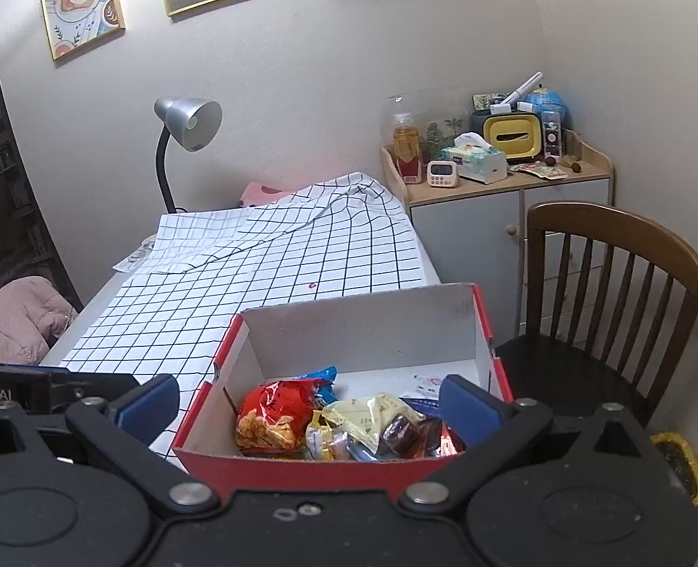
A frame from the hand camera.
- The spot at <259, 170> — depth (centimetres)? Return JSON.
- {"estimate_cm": 119.0}
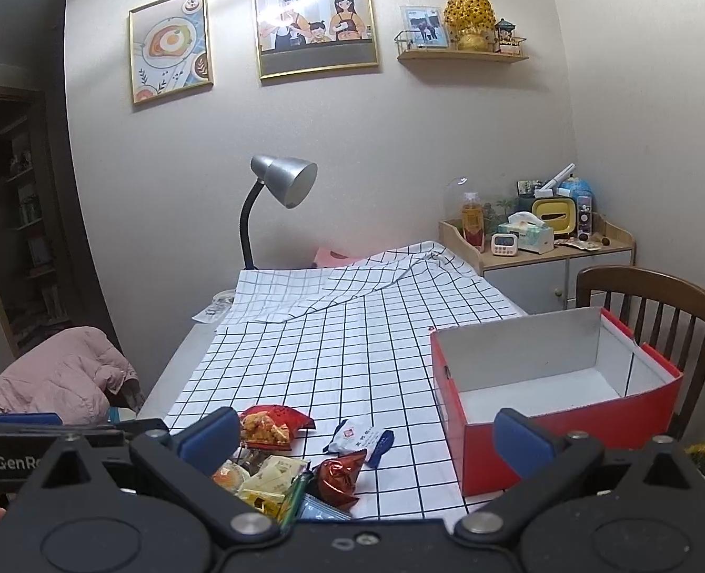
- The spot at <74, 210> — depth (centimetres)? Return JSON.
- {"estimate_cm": 220.8}
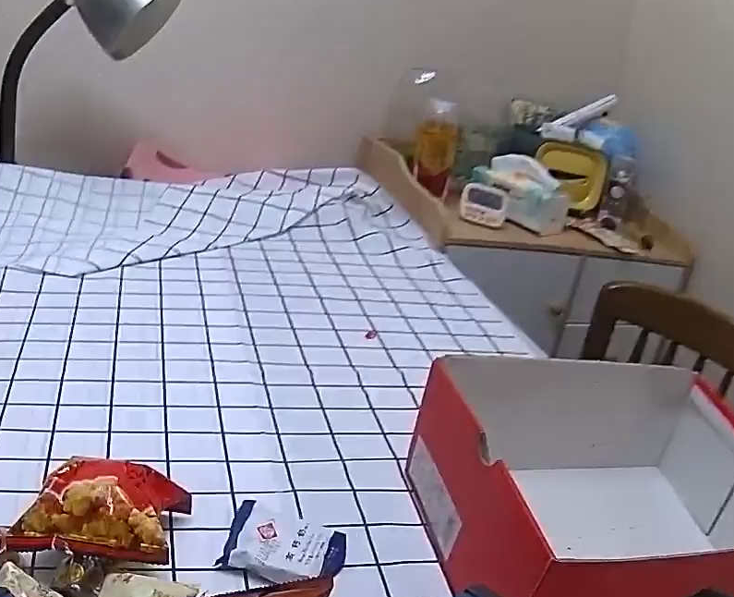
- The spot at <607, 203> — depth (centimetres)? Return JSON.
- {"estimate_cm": 134.5}
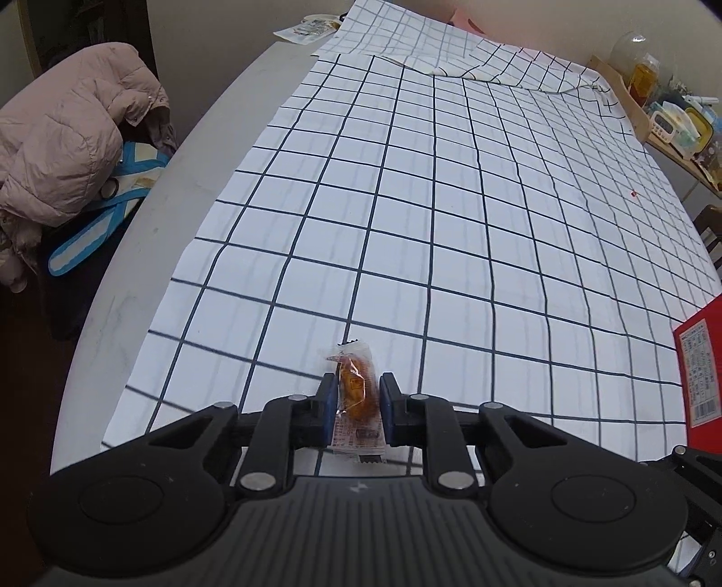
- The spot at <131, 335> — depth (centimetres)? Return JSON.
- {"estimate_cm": 17.8}
